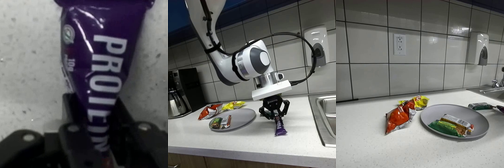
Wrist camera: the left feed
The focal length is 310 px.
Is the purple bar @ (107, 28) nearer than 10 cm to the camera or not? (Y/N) N
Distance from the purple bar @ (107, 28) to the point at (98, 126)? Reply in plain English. About 4.6 cm.
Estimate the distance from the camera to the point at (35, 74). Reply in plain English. Its depth is about 17.9 cm.
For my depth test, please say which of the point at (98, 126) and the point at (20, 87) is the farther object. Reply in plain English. I think the point at (20, 87).
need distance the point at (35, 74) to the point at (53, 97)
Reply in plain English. They're about 1.8 cm apart.
